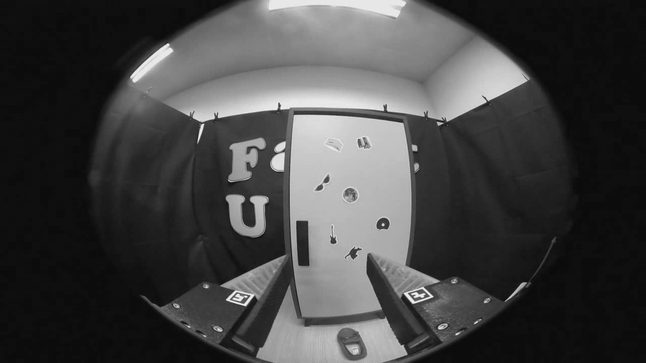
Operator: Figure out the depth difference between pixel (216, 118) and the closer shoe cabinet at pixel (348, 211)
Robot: by 22.6 in
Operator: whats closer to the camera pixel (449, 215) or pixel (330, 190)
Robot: Pixel (330, 190) is closer to the camera.
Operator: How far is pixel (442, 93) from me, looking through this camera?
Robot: Roughly 49.0 in from the viewpoint.
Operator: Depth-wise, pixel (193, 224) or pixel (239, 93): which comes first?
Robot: The nearer one is pixel (193, 224).
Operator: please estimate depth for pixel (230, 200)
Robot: Around 35.2 in.
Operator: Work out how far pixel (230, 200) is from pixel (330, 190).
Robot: About 31.0 in apart.
